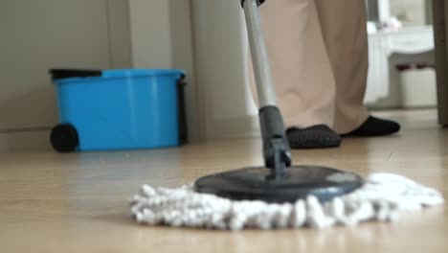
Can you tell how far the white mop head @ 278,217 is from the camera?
~103.4 cm
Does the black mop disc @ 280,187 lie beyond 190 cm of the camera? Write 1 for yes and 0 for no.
0
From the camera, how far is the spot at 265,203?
~104.5 cm
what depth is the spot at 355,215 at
~103.9 cm
